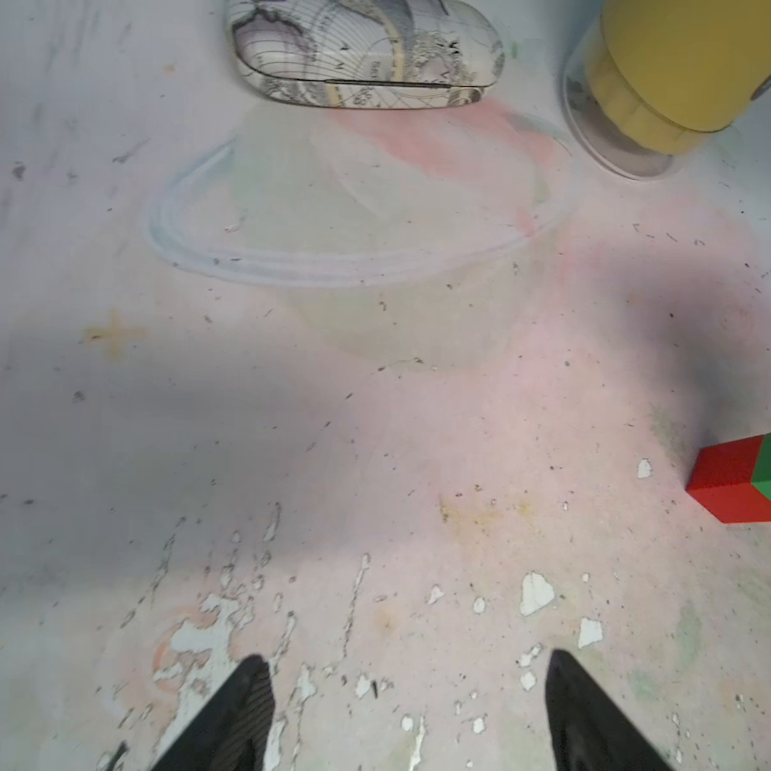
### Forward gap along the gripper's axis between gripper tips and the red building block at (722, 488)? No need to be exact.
Roughly 0.14 meters

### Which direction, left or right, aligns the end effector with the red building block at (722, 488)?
Right

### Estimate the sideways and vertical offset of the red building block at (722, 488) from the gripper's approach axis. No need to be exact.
Right 0.18 meters; down 0.06 meters

